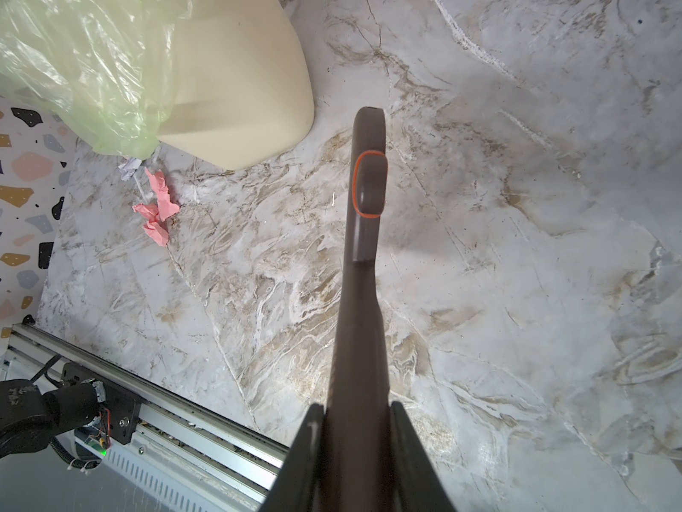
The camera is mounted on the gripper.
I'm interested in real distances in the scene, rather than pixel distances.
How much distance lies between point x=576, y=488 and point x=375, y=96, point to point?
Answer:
457 mm.
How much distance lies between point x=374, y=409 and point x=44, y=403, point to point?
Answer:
584 mm.
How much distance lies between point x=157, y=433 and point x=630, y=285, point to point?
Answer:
639 mm.
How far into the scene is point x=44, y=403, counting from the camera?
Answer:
439 mm.
